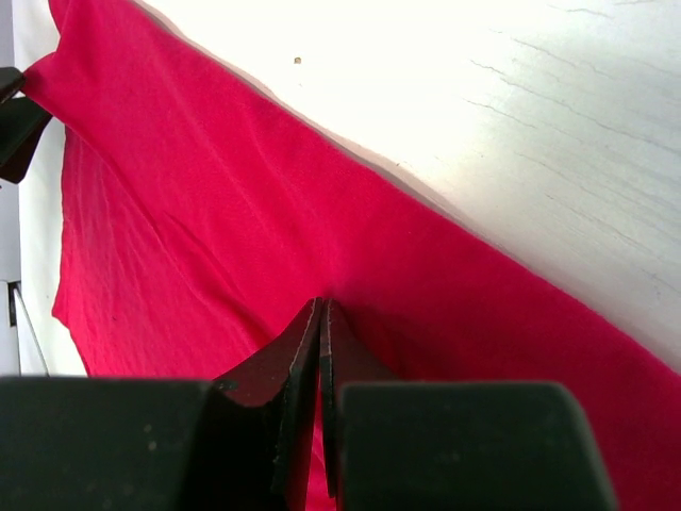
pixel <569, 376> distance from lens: 0.093m
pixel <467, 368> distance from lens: 0.108m
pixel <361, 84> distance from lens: 0.125m
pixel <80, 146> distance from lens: 0.318m
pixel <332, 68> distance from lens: 0.132m
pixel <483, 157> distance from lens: 0.101m
